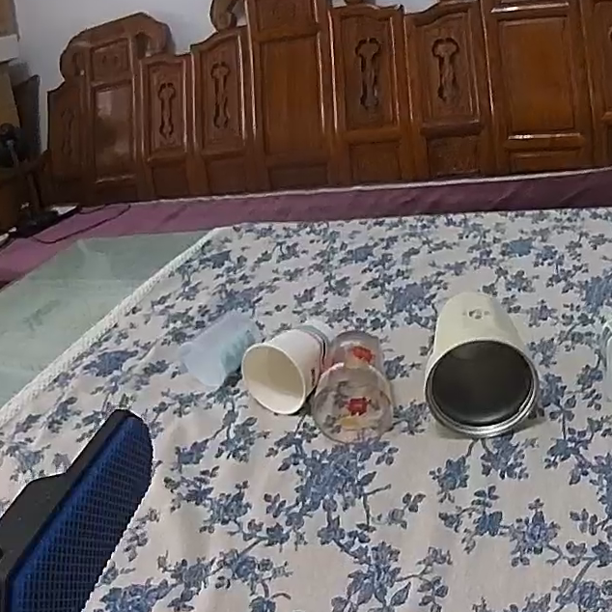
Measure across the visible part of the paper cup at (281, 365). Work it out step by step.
True size ≈ 8.7 cm
Endpoints: (262, 405), (302, 324)
Apparent size = √((302 − 262)² + (405 − 324)²) = 90 px
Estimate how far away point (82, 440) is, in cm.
52.0
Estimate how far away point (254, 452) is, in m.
0.485
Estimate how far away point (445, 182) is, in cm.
152.1
